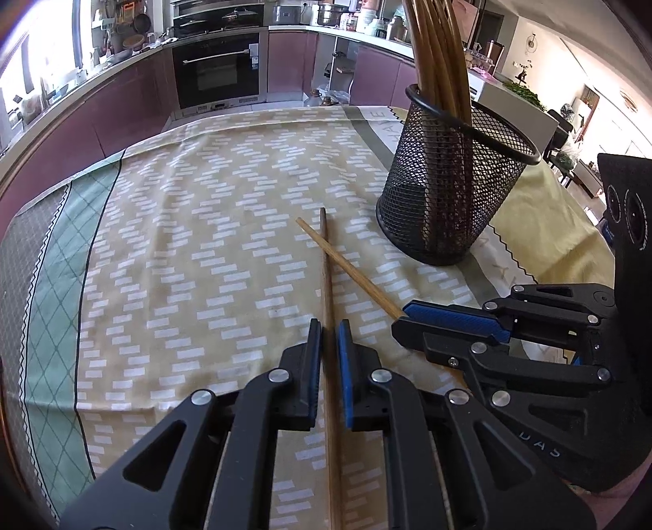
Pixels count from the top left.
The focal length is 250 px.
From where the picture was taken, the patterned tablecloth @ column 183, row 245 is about 0.148 m away.
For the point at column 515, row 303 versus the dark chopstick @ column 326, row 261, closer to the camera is the point at column 515, row 303.
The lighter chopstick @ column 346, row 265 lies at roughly 0.148 m from the camera.
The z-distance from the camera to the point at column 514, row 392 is 0.060 m.
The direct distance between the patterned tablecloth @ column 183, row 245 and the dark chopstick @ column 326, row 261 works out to 0.096 m.
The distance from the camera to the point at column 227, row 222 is 0.163 m.
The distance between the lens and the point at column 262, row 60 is 1.590 m.
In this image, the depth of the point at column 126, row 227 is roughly 0.149 m.
